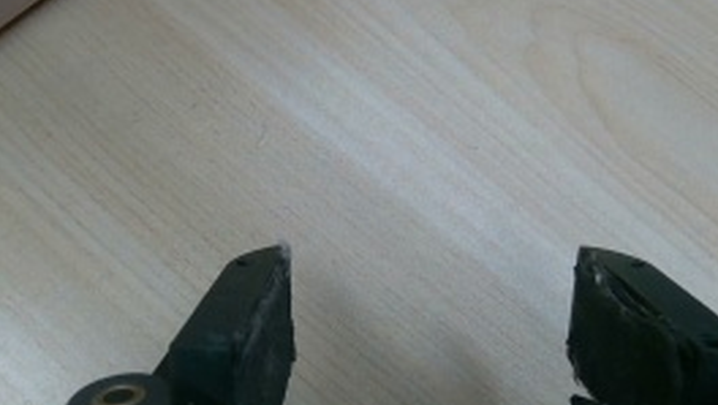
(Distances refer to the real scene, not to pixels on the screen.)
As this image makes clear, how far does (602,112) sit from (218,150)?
94 millimetres

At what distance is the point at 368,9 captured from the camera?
0.154 meters

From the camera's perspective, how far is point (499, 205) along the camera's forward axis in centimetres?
13.6

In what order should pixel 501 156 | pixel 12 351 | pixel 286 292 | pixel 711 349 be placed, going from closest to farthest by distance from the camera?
pixel 711 349
pixel 286 292
pixel 12 351
pixel 501 156

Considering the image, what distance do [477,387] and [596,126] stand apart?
0.073m

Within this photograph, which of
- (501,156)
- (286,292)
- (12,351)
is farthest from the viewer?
(501,156)

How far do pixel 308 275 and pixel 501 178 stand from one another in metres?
0.051

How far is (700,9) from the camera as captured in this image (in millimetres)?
165

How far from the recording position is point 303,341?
121 millimetres

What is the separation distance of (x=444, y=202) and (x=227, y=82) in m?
0.058

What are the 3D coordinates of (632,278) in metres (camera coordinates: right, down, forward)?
(0.038, 0.011, 0.080)

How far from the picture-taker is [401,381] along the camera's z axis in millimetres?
119

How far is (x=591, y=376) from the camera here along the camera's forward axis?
8.6cm

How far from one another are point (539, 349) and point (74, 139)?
111 millimetres

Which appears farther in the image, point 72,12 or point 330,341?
point 72,12

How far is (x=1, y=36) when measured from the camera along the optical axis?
0.464 feet

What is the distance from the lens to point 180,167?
133 millimetres

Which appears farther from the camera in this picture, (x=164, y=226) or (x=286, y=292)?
(x=164, y=226)

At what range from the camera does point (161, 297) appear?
12.2cm

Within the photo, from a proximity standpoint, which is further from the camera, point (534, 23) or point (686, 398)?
point (534, 23)

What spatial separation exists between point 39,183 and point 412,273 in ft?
0.269

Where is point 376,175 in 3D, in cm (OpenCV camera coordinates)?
(0.4, -0.6, 13.6)

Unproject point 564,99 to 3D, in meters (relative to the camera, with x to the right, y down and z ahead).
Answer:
(0.052, -0.026, 0.149)
